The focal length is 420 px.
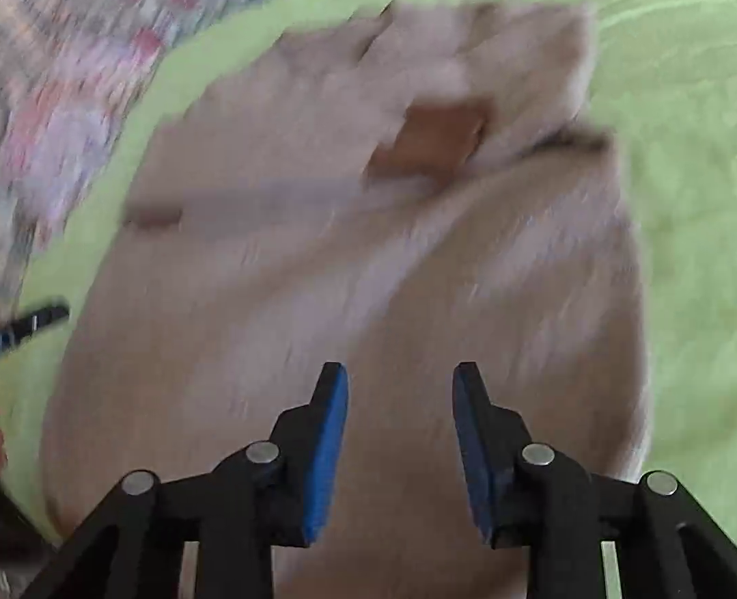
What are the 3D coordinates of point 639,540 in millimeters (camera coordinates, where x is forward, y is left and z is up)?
(57, -49, -46)

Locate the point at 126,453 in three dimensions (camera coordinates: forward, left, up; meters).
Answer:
(0.271, 0.188, -0.121)

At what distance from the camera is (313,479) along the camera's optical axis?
0.079m

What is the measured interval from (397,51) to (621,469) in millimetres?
365

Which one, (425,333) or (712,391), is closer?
(712,391)

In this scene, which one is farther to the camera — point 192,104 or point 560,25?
point 192,104

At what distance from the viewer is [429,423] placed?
0.611 ft

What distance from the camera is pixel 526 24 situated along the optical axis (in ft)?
0.904

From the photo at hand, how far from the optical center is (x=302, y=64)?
400 mm

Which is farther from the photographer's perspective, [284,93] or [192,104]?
[192,104]

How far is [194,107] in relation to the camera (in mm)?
469

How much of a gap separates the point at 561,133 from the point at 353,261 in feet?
0.488

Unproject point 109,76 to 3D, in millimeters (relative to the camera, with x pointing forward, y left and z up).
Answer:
(575, 478, 387)

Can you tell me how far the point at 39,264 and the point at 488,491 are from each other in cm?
74.2

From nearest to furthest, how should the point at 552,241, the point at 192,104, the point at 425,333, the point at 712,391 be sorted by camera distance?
the point at 712,391, the point at 552,241, the point at 425,333, the point at 192,104

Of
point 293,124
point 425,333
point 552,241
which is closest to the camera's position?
point 552,241

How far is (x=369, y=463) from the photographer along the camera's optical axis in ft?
0.637

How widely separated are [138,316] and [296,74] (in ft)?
0.959

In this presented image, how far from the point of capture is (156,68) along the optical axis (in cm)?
60.8

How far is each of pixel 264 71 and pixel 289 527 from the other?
486 millimetres

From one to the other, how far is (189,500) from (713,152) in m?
0.272

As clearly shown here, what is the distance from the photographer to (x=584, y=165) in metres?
0.190

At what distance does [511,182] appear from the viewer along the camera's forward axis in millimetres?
216
